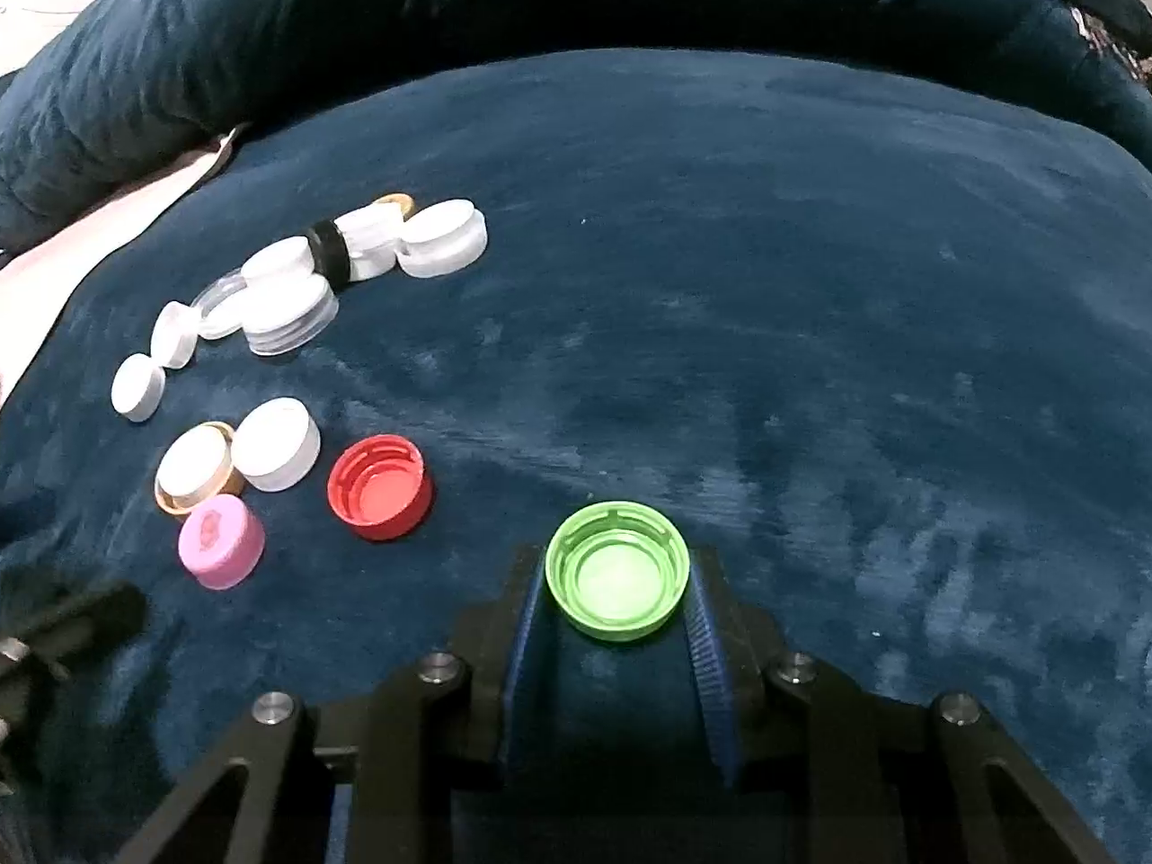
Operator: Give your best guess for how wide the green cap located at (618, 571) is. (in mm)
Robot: 31 mm
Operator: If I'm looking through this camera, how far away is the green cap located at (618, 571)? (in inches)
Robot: 4.8 in
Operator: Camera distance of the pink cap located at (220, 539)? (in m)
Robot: 0.132 m
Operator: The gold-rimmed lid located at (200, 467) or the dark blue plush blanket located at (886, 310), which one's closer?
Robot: the gold-rimmed lid
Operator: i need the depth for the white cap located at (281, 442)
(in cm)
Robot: 15.6 cm
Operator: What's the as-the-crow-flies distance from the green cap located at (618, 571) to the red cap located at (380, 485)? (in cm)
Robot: 7.5 cm
